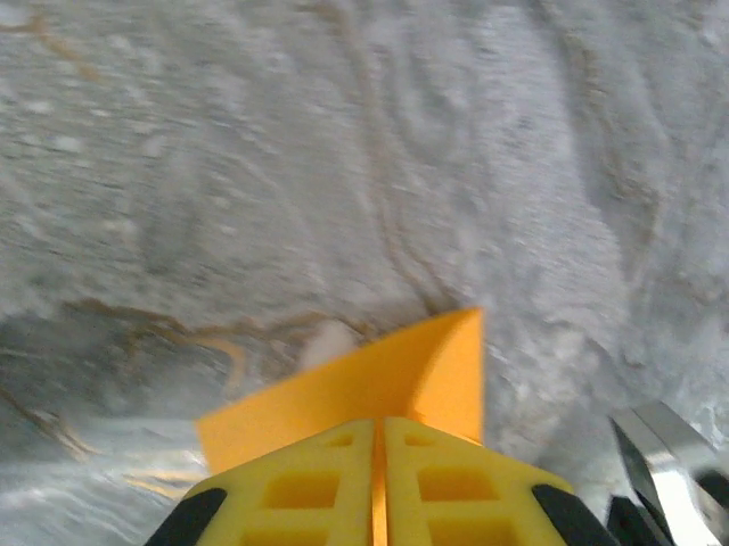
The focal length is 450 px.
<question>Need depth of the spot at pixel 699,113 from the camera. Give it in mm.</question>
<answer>approx. 251 millimetres</answer>
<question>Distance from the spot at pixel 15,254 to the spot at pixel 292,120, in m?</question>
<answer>approx. 0.066 metres</answer>
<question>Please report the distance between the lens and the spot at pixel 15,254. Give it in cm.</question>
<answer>approx. 8.5 centimetres</answer>
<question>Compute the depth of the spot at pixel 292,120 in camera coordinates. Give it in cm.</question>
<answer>approx. 11.3 centimetres</answer>
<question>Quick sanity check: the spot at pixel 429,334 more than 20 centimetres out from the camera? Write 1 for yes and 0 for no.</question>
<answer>0</answer>
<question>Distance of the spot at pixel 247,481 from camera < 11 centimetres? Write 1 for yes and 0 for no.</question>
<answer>1</answer>
